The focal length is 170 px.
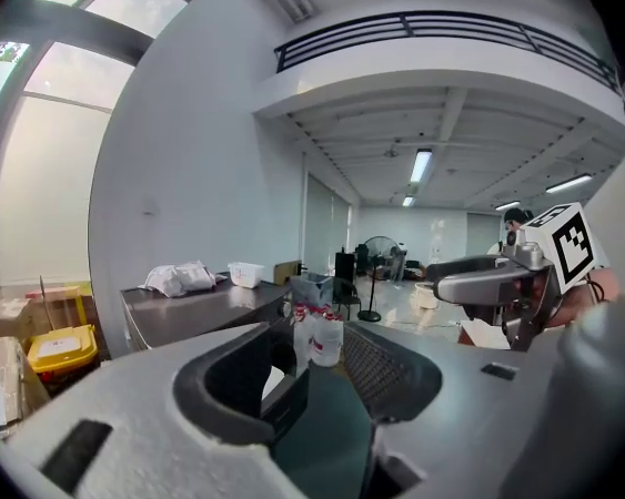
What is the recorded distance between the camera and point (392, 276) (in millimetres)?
4820

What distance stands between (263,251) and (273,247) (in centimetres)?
18.2

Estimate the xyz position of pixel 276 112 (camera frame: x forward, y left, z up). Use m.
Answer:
(1.412, 0.362, 1.429)

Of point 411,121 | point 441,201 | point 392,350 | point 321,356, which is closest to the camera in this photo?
point 392,350

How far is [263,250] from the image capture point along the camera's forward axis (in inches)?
71.20

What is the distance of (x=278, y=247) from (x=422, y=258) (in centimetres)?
445.9

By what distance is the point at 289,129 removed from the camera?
6.189 feet

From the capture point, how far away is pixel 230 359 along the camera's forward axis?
70 millimetres

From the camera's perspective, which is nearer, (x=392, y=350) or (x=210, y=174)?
(x=392, y=350)

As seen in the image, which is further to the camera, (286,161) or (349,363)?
(286,161)

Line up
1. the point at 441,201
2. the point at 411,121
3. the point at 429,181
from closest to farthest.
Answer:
the point at 411,121, the point at 429,181, the point at 441,201

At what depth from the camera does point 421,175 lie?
2.445m

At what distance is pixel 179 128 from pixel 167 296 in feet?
3.857

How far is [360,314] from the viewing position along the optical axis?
271.5 centimetres

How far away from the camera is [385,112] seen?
153.2 centimetres

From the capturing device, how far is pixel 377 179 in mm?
3627

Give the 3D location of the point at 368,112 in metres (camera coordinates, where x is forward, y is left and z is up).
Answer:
(1.594, -0.678, 1.625)

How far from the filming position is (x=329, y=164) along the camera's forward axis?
308.8cm

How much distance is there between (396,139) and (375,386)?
2859mm

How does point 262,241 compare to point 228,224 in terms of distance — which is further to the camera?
point 262,241

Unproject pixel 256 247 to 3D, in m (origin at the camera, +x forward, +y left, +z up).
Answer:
(1.711, 0.585, 0.015)

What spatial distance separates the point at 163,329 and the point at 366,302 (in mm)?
3357

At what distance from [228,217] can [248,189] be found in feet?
1.247
